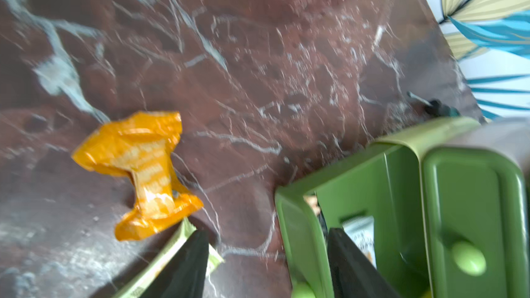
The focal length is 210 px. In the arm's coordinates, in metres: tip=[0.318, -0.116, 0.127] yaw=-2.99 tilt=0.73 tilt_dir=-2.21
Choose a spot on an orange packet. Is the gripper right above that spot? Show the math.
Orange packet: at (131, 145)
Where the gripper would land: (201, 180)
Gap right in the image ~ -0.054 m
Gap up in the image ~ 0.035 m
Image right, in the arm's axes = (cos(yaw), sin(yaw)) = (cos(-2.99), sin(-2.99)) = (-0.989, -0.151)
Image up, in the arm's axes = (-sin(yaw), cos(yaw)) = (0.151, -0.989)
Move = gap right * image right + gap up * image up = -0.054 * (-0.989, -0.151) + 0.035 * (0.151, -0.989) = (0.059, -0.026) m
New position = tip + move = (0.318, -0.116) + (0.059, -0.026) = (0.377, -0.142) m
Length of the move = sqrt(0.059**2 + (-0.026)**2) = 0.064 m
Lined up (within 0.02 m)? 0.064 >= 0.02, so no
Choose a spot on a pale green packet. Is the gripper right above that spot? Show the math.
Pale green packet: at (133, 289)
Where the gripper would land: (201, 180)
Gap right in the image ~ -0.052 m
Gap up in the image ~ -0.064 m
Image right, in the arm's axes = (cos(yaw), sin(yaw)) = (cos(-2.99), sin(-2.99)) = (-0.989, -0.151)
Image up, in the arm's axes = (-sin(yaw), cos(yaw)) = (0.151, -0.989)
Move = gap right * image right + gap up * image up = -0.052 * (-0.989, -0.151) + (-0.064) * (0.151, -0.989) = (0.042, 0.071) m
New position = tip + move = (0.318, -0.116) + (0.042, 0.071) = (0.360, -0.045) m
Length of the move = sqrt(0.042**2 + 0.071**2) = 0.082 m
Lined up (within 0.02 m)? 0.082 >= 0.02, so no
